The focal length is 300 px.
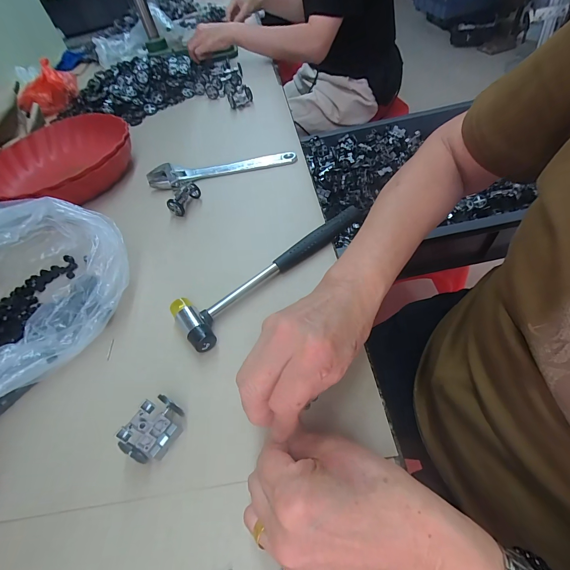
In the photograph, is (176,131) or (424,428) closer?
(424,428)

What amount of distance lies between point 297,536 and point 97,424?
218mm

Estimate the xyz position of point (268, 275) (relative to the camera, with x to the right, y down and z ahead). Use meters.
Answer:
(-0.018, -0.010, 0.338)

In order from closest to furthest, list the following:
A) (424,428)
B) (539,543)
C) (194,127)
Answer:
(539,543) < (424,428) < (194,127)

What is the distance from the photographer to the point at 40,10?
1024 mm

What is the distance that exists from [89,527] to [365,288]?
27.9 cm

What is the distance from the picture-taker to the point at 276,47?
2.416 feet

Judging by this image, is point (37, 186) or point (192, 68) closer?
point (37, 186)

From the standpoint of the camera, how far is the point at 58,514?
23.6 cm

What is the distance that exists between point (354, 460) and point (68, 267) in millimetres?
418

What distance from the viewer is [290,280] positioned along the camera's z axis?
1.142 ft

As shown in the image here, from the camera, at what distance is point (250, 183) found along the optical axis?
0.481 m

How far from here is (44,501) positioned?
245mm

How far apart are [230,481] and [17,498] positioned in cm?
18.1

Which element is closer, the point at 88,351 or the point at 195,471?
the point at 195,471

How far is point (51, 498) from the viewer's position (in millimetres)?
245

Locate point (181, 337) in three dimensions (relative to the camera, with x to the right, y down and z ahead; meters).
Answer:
(-0.110, 0.055, 0.321)

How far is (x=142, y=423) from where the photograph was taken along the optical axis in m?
0.243

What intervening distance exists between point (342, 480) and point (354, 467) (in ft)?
0.039

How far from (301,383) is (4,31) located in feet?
5.545

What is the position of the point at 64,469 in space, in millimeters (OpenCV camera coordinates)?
(-190, 158, 261)

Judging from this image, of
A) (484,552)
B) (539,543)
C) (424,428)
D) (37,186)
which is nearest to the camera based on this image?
(484,552)

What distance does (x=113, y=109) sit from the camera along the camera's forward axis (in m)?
0.669
